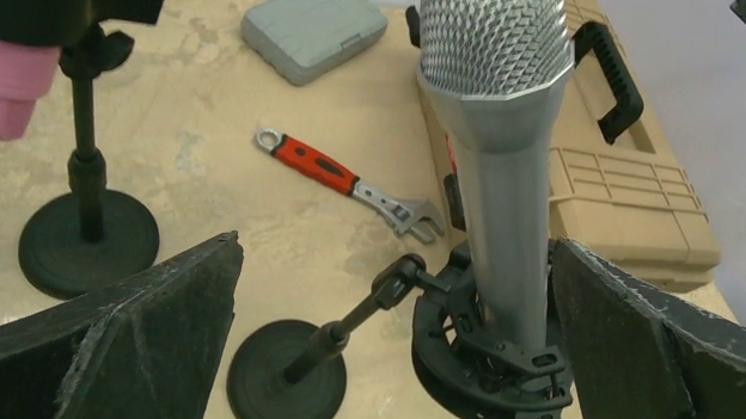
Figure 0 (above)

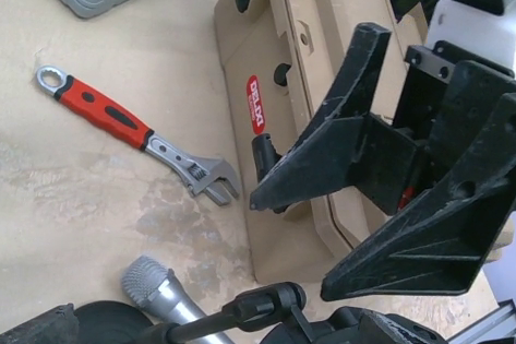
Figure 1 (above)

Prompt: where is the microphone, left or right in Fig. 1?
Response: left

